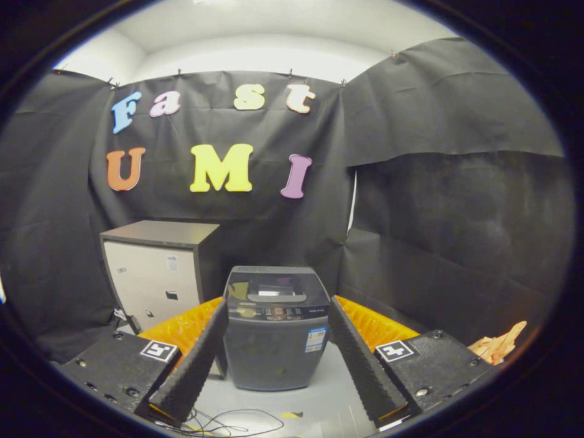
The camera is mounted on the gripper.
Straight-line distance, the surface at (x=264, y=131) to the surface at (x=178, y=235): eight hundred twenty-two millimetres.
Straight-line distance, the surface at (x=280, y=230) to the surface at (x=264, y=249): one hundred sixty-two millimetres.
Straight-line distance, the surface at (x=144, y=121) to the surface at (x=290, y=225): one thousand two hundred fifty-one millimetres.
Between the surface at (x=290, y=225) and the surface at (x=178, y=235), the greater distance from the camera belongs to the surface at (x=290, y=225).
